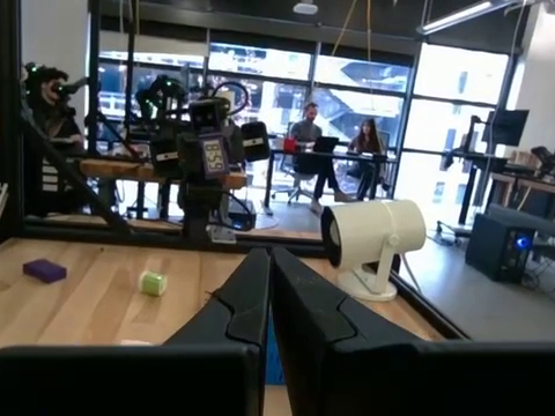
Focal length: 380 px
estimated depth of the spot at pixel (361, 131) ... 4.36 m
the spot at pixel (515, 210) depth value ... 3.39 m
the spot at pixel (495, 51) range from camera ... 4.46 m
measured depth of the spot at pixel (364, 31) ... 4.27 m
the spot at pixel (244, 157) distance from the spot at pixel (495, 51) ... 4.91 m
Euclidean the spot at pixel (364, 191)–the spot at pixel (463, 218) ... 1.02 m
